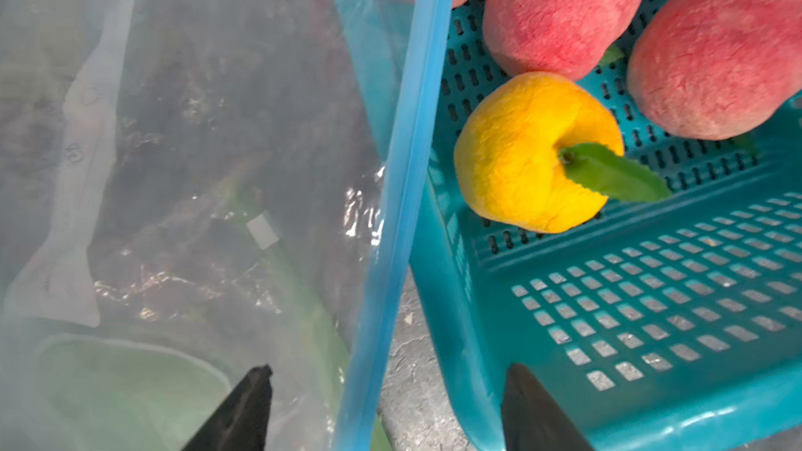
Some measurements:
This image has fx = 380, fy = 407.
* **fingertip plane to the peach at (x=736, y=43):** 11 cm
* **in-plane offset from the gripper axis to the peach at (x=736, y=43):** right by 15 cm, up by 6 cm
